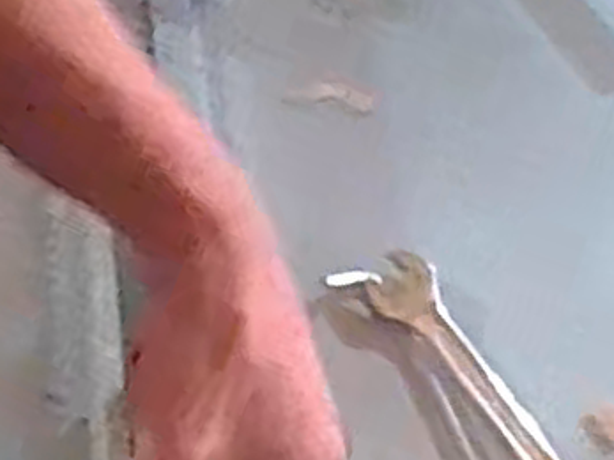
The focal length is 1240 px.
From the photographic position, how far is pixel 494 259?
1.907 ft

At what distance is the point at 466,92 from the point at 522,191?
58mm

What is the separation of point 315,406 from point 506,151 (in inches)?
8.79

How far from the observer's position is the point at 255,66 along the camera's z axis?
2.011 ft

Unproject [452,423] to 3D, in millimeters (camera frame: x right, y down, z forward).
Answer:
(63, 84, 544)

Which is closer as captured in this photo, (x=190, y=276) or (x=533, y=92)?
(x=190, y=276)

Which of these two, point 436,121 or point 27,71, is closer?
point 27,71

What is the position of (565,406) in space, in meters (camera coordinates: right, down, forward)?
(0.113, 0.077, 0.550)

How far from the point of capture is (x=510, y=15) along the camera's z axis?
2.086 feet

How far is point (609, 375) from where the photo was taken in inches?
22.00

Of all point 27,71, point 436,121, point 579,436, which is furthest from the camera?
point 436,121

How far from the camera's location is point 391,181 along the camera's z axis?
1.950 ft

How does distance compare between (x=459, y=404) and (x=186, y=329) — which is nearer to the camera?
(x=186, y=329)

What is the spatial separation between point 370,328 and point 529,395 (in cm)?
7.6

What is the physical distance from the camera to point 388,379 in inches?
21.80

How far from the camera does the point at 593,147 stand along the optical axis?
610 mm

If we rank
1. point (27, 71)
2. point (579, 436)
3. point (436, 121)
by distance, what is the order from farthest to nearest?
point (436, 121) → point (579, 436) → point (27, 71)

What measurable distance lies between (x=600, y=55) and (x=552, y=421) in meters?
0.194

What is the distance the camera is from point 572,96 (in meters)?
0.621

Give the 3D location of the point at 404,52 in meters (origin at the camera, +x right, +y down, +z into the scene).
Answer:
(0.049, -0.089, 0.621)

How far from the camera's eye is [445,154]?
601 millimetres

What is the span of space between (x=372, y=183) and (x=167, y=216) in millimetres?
208
